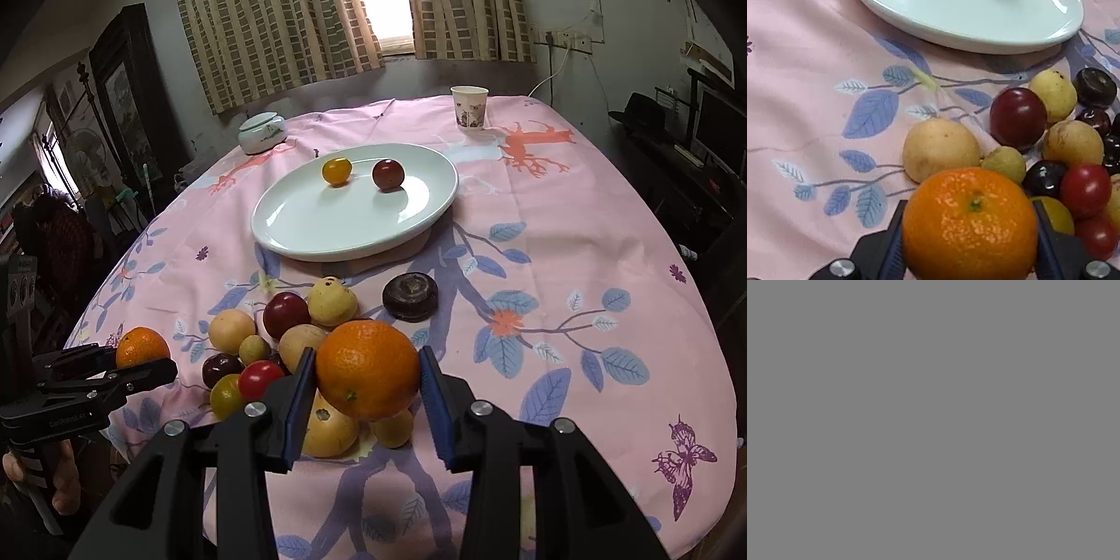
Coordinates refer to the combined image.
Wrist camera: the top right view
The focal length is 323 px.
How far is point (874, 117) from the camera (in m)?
0.210
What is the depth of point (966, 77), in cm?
25.6
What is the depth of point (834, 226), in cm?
15.8
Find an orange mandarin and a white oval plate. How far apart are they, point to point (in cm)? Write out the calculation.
Orange mandarin: at (969, 235), depth ≈ 9.4 cm
White oval plate: at (969, 23), depth ≈ 29.3 cm
Difference across the image ≈ 12.9 cm
Depth difference = 29.3 − 9.4 = 19.9 cm
Total distance = √(difference across the image² + depth difference²) = √(12.9² + 19.9²) = 23.7 cm
